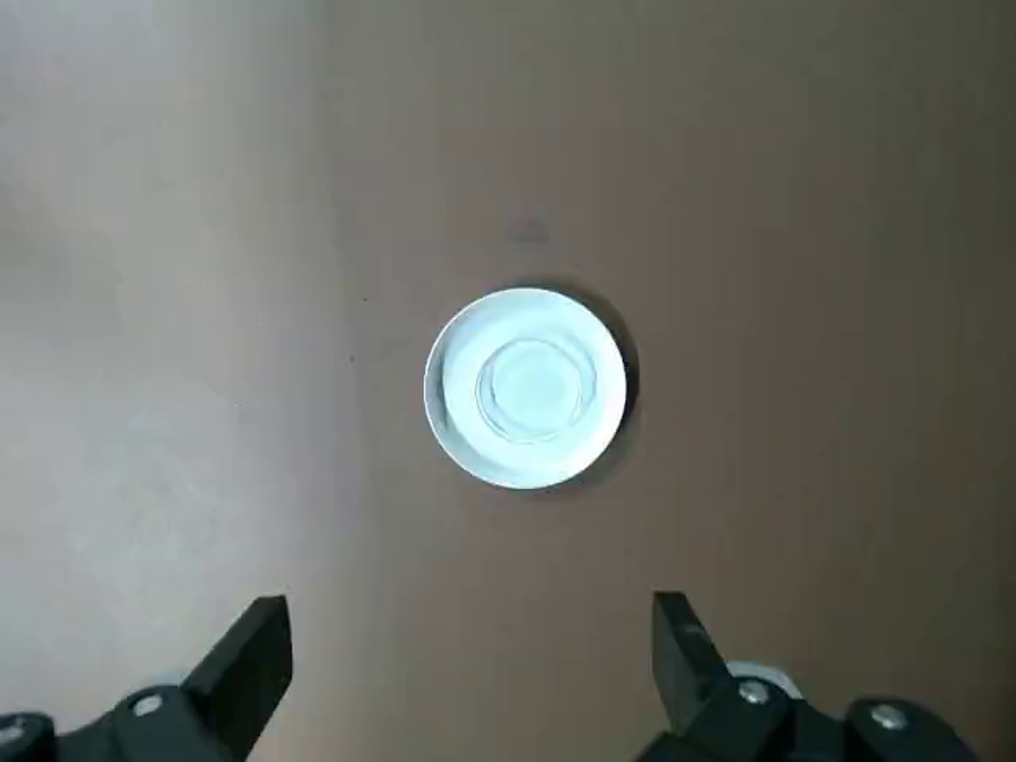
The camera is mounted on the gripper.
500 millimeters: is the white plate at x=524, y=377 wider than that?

No

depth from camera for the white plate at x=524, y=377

Approximately 0.575 meters

